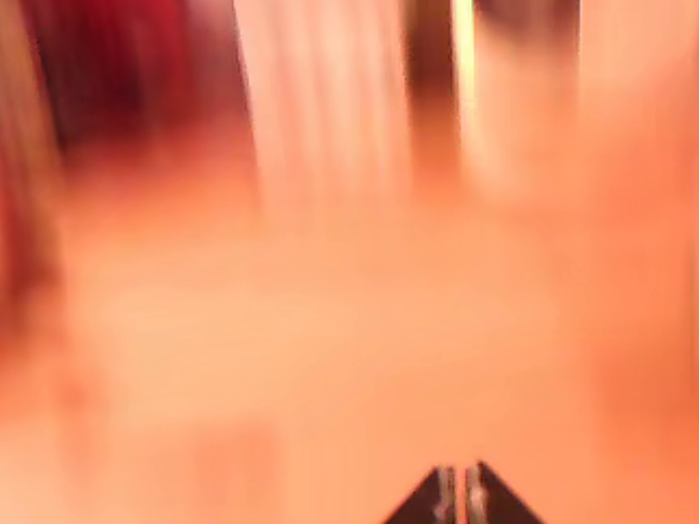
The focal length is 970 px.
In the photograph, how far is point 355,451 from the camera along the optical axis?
1.084ft

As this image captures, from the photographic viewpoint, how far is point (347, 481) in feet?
1.046

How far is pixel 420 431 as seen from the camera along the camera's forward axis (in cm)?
33.2

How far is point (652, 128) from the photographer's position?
48.8 centimetres

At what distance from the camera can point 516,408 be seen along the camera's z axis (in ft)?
1.095

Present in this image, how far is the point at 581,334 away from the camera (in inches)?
14.28

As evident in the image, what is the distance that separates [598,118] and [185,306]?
23.6cm

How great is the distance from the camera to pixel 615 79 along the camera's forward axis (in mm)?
543

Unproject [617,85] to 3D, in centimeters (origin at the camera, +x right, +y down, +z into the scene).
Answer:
(14.9, -9.8, 53.4)

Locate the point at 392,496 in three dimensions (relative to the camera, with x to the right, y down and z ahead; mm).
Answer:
(14, 75, 308)

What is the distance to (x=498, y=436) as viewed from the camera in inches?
12.72

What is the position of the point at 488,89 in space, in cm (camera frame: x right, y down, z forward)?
(7.8, -9.7, 54.8)

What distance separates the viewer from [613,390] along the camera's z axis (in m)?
0.332
